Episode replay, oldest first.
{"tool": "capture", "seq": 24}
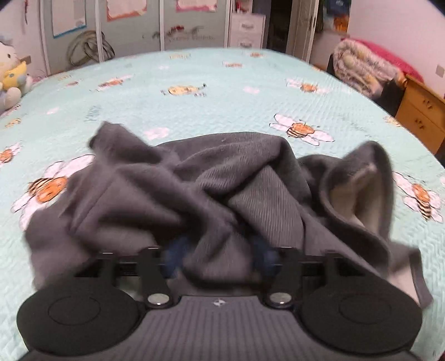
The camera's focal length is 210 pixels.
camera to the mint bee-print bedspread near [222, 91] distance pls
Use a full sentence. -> The mint bee-print bedspread near [222, 91] has a depth from the camera of 55.6 centimeters.
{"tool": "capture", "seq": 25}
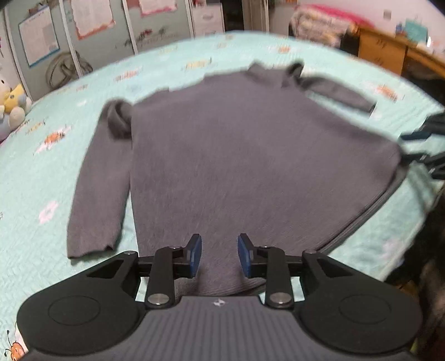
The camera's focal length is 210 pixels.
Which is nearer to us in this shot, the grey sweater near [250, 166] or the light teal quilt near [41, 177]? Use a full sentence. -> Weighing the grey sweater near [250, 166] against the light teal quilt near [41, 177] for camera distance, the nearer is the grey sweater.
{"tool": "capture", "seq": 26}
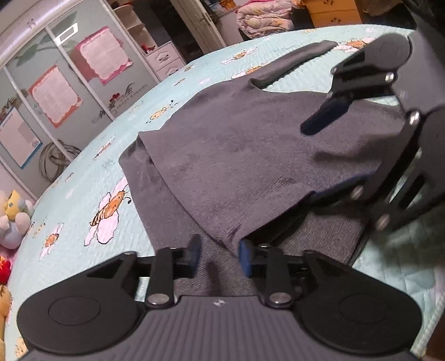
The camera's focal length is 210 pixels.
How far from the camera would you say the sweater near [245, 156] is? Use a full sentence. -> Along the camera's viewing axis, the sweater near [245, 156] is 24.5 centimeters out.
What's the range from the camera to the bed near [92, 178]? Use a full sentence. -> The distance between the lens and the bed near [92, 178] is 61.5 centimeters.
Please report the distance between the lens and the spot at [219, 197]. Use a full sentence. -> The distance from the camera to the spot at [219, 197] is 21.0 centimeters.
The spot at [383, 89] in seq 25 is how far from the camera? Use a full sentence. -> The z-distance from the camera to the spot at [383, 89] in seq 25 is 45.4 centimeters.
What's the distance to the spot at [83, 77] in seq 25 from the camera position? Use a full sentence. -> Looking through the camera, the spot at [83, 77] in seq 25 is about 102.7 centimeters away.
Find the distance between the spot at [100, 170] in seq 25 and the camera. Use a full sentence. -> The distance between the lens and the spot at [100, 170] in seq 25 is 29.1 centimeters.
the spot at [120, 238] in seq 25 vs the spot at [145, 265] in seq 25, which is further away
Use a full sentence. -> As for the spot at [120, 238] in seq 25 and the spot at [145, 265] in seq 25, the farther away is the spot at [120, 238] in seq 25.
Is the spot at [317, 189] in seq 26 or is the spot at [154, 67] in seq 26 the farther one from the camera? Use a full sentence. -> Of the spot at [317, 189] in seq 26 and the spot at [154, 67] in seq 26, the more distant from the viewpoint is the spot at [154, 67] in seq 26.
